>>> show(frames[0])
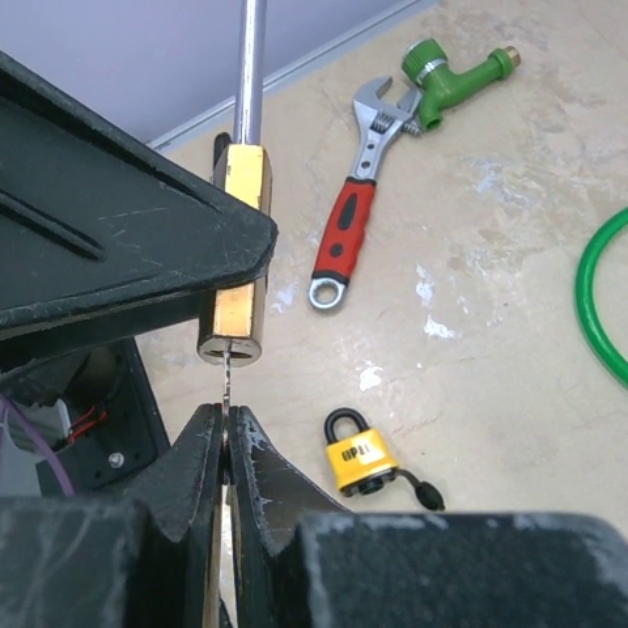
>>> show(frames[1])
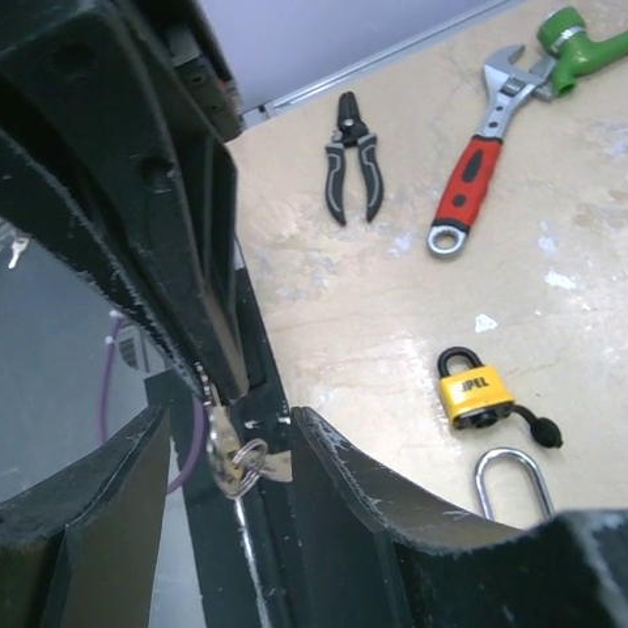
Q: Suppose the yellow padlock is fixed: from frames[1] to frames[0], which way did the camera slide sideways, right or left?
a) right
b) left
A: a
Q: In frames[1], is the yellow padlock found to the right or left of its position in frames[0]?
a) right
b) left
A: a
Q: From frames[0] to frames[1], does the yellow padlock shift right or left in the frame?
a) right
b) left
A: a
